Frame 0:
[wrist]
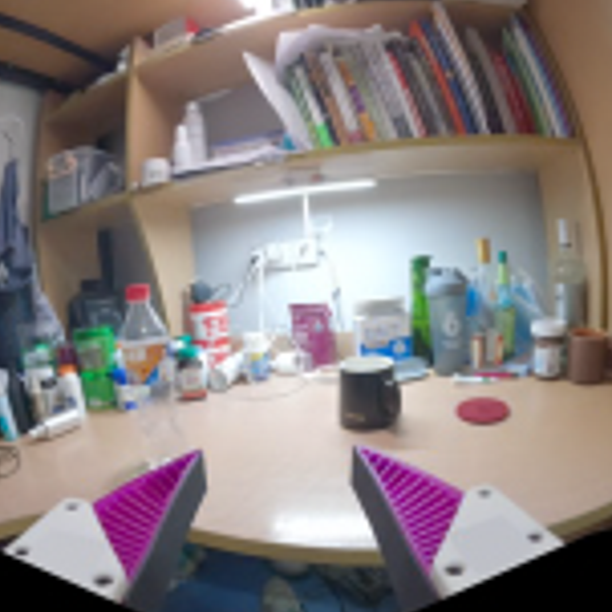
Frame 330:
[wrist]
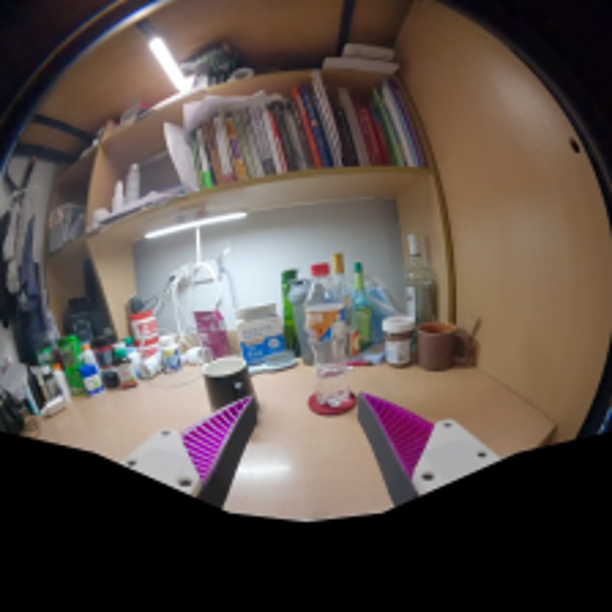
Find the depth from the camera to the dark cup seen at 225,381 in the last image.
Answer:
roughly 38.6 cm
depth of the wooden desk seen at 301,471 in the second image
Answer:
roughly 26.6 cm
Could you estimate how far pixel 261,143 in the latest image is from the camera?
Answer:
roughly 50.0 cm
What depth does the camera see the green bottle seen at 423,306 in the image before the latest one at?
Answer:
roughly 78.8 cm
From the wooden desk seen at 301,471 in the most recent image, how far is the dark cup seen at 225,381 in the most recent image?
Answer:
roughly 20.3 cm
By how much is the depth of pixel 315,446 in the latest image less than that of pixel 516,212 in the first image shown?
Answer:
58.2 cm
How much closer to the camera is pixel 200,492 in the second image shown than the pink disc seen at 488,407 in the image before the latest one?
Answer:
46.9 cm
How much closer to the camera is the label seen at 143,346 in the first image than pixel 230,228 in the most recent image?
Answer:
47.8 cm
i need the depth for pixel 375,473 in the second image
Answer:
roughly 24.0 cm
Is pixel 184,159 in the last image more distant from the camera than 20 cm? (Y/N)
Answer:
Y
